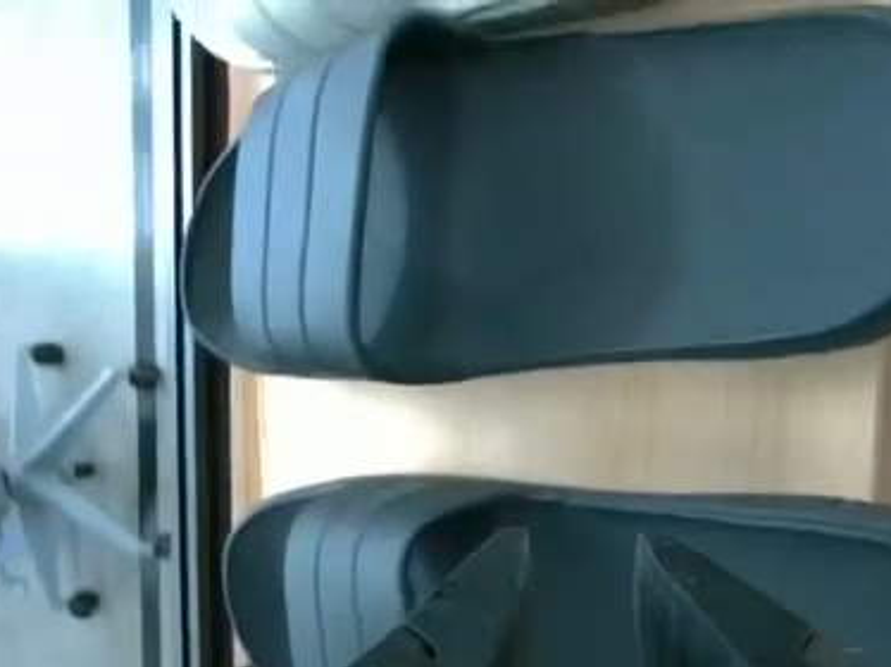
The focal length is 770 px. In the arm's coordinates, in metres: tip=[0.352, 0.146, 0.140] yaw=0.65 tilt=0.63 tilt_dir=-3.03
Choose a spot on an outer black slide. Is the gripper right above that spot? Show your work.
Outer black slide: pixel (596, 625)
Spot straight below the gripper: (743, 510)
Gap right in the image ≈ -0.038 m
Gap up in the image ≈ -0.032 m
Image right, in the arm's axes = (cos(yaw), sin(yaw)) = (cos(0.65), sin(0.65)) = (0.796, 0.605)
Image up, in the arm's axes = (-sin(yaw), cos(yaw)) = (-0.605, 0.796)
Move = gap right × image right + gap up × image up = -0.038 × (0.796, 0.605) + (-0.032) × (-0.605, 0.796) = (-0.011, -0.048) m
Goal = tip + move = (0.352, 0.146) + (-0.011, -0.048) = (0.341, 0.098) m
Length of the move = √((-0.011)² + (-0.048)²) = 0.049 m
Lined up (within 0.02 m)? 0.049 ≥ 0.02, so no
